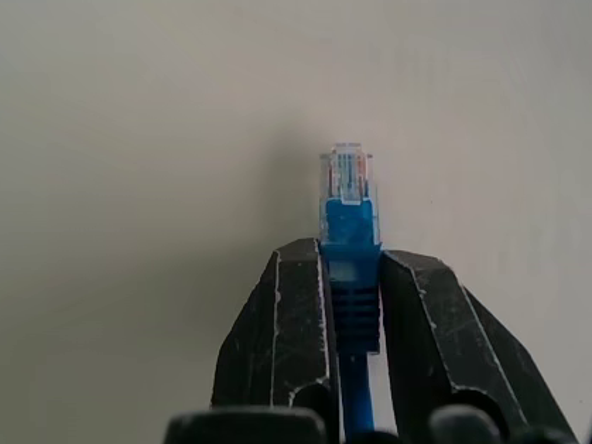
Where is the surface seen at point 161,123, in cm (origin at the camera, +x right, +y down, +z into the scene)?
(-2.9, -2.1, 12.3)

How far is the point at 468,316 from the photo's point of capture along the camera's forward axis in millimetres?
72

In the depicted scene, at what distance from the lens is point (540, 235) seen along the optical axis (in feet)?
0.408

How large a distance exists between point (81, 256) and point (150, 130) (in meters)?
0.032

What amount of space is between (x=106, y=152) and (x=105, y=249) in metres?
0.023

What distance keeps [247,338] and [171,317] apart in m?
0.032

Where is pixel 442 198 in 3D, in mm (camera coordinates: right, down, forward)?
(32, -5, 119)

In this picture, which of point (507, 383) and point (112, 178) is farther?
point (112, 178)

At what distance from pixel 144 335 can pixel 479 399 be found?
6.0 cm

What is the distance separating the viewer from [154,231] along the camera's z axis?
0.364 ft

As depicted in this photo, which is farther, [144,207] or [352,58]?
[352,58]

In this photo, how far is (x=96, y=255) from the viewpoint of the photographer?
0.108m

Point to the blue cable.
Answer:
[351,266]

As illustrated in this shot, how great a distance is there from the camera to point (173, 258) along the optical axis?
0.354 ft

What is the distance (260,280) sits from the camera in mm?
100

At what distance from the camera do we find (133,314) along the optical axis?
3.96 inches

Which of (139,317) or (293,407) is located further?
(139,317)

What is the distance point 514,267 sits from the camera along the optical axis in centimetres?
11.8
